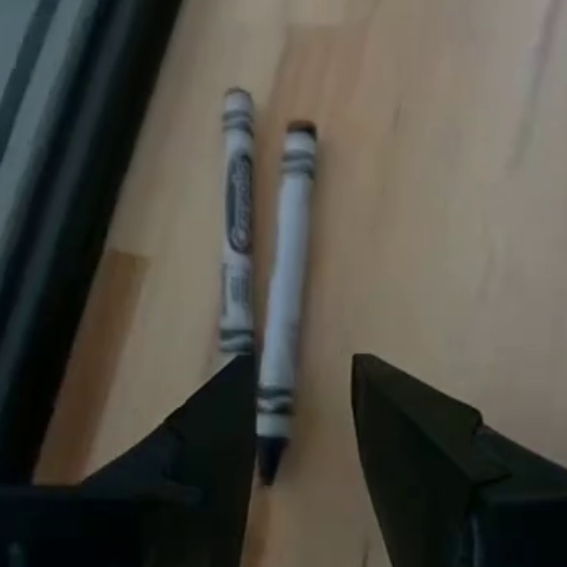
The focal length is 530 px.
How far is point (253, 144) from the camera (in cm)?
14.7
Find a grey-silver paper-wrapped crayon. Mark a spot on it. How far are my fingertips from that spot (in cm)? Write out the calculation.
Where the fingertips would meet: pixel (316, 380), depth ≈ 11.0 cm
Grey-silver paper-wrapped crayon: pixel (276, 382), depth ≈ 12.3 cm
Forward = object depth - fingertip depth = 12.3 - 11.0 = 1.3 cm
Right of the fingertips ≈ -0.8 cm
Down from the fingertips ≈ 0.3 cm
Distance = sqrt(forward^2 + right^2 + down^2) = sqrt(1.3^2 + (-0.8)^2 + 0.3^2) = 1.6 cm
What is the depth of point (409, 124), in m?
0.134
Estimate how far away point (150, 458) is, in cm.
6.2
